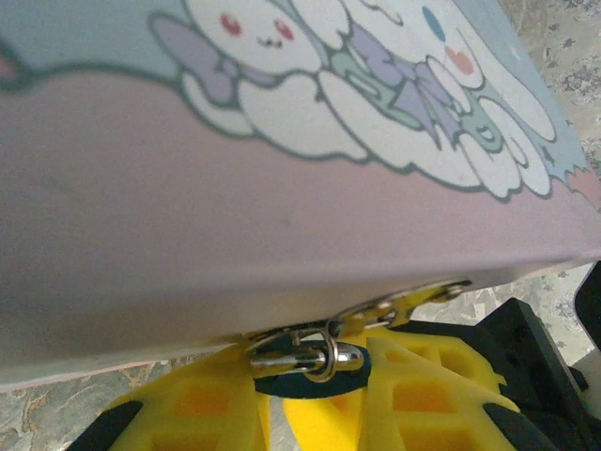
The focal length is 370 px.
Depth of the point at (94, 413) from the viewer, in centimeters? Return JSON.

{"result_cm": 13.5}

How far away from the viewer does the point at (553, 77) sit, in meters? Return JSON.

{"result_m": 0.509}

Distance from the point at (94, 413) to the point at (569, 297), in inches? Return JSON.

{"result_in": 24.4}

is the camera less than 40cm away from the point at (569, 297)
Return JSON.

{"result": false}

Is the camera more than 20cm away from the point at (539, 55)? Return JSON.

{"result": true}

